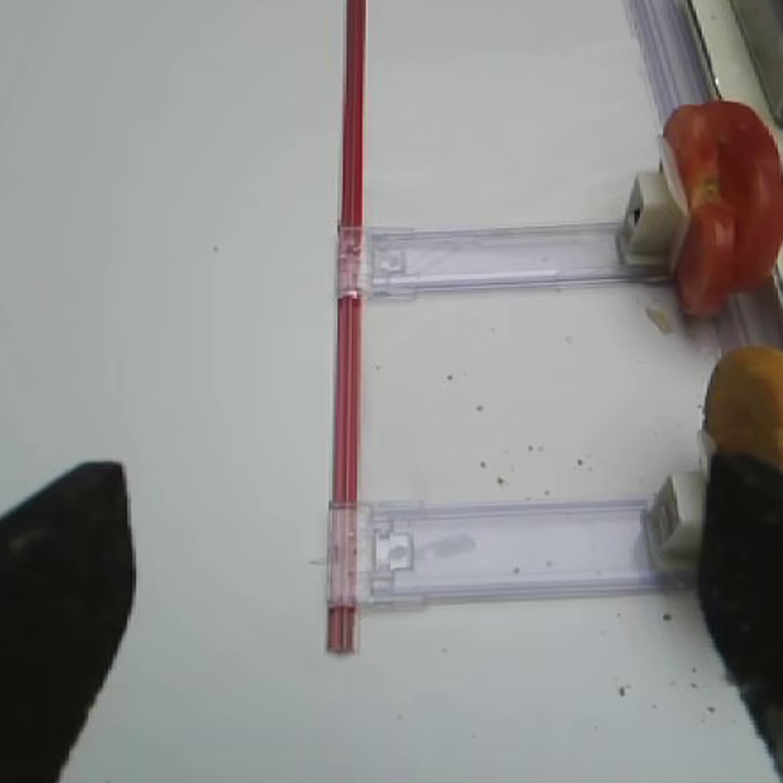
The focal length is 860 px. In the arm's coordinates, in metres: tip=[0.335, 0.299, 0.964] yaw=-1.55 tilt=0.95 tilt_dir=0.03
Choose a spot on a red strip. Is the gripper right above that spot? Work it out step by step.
Red strip: at (349, 333)
Going straight down, the gripper lands at: (419, 734)
Offset right in the picture ≈ -0.029 m
Offset up in the picture ≈ 0.159 m
Picture right, in the arm's axes = (cos(yaw), sin(yaw)) = (cos(-1.55), sin(-1.55)) = (0.021, -1.000)
Picture up, in the arm's axes = (-sin(yaw), cos(yaw)) = (1.000, 0.021)
Move = offset right × picture right + offset up × picture up = -0.029 × (0.021, -1.000) + 0.159 × (1.000, 0.021) = (0.158, 0.032) m
New position = tip + move = (0.335, 0.299) + (0.158, 0.032) = (0.493, 0.331) m
Distance to move = √(0.158² + 0.032²) = 0.161 m
Lined up (within 0.02 m)? 0.161 ≥ 0.02, so no
